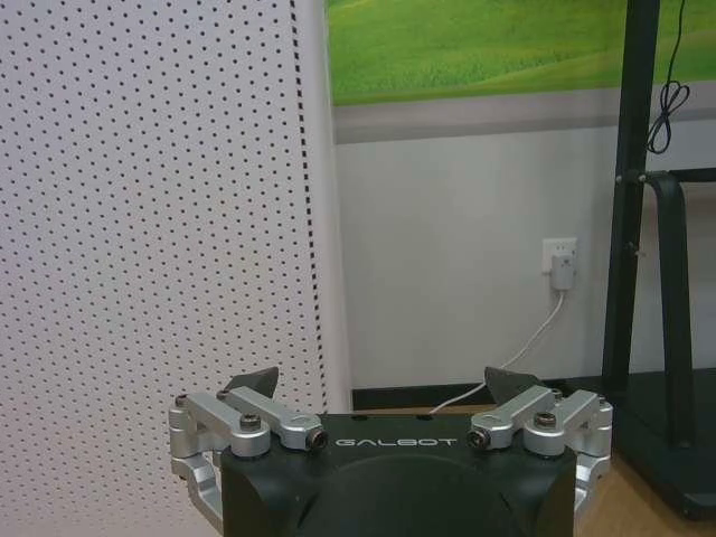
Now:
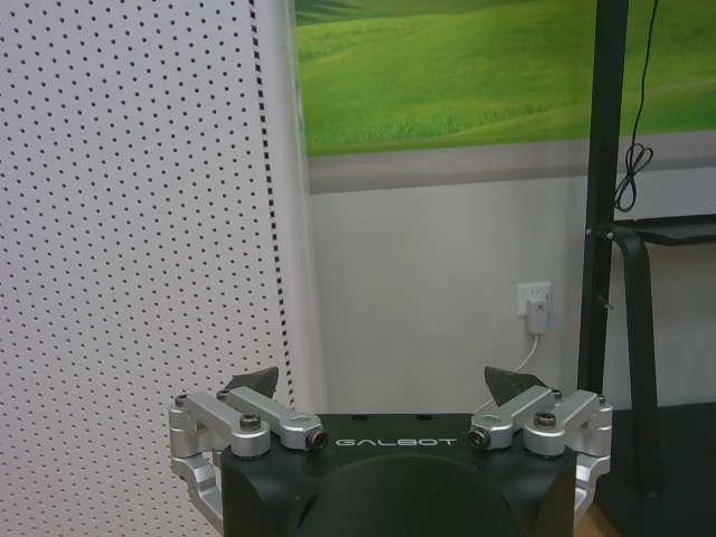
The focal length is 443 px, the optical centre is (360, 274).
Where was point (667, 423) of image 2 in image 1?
[699, 383]
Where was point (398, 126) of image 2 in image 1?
[423, 75]
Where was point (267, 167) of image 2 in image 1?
[297, 69]
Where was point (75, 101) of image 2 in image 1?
out of view
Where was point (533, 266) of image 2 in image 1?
[559, 221]
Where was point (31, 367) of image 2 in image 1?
[59, 278]
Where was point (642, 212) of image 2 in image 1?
[675, 164]
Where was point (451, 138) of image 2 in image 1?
[476, 86]
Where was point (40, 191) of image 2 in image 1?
[70, 93]
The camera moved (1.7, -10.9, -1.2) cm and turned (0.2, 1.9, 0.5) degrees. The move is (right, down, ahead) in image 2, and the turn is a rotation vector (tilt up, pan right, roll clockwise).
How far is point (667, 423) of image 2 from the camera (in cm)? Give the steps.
In image 1: (699, 383)
Lens distortion: small
With the camera's turn undone = (699, 383) rotated by (-0.2, -1.9, -0.5) degrees = (677, 379)
Shift in y = 379 - 423 = -44 px
Pixels from centre = 379 - 274 = 105 px
Depth = (focal length × move down - pixels from centre × move ahead) / shift = (443 × (-10.9) - 105 × (-1.2)) / (-44) = (-4828.7 - (-126)) / (-44) = -4702.7 / (-44) = 106.9 cm
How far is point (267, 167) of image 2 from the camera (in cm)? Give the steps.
In image 1: (297, 69)
Lens distortion: small
With the camera's turn undone = (297, 69) rotated by (-0.2, -1.9, -0.5) degrees = (280, 70)
Shift in y = 70 - 167 = -97 px
Pixels from centre = 70 - 274 = -204 px
Depth = (focal length × move down - pixels from centre × move ahead) / shift = (443 × (-10.9) - (-204) × (-1.2)) / (-97) = (-4828.7 - 244.8) / (-97) = -5073.5 / (-97) = 52.3 cm
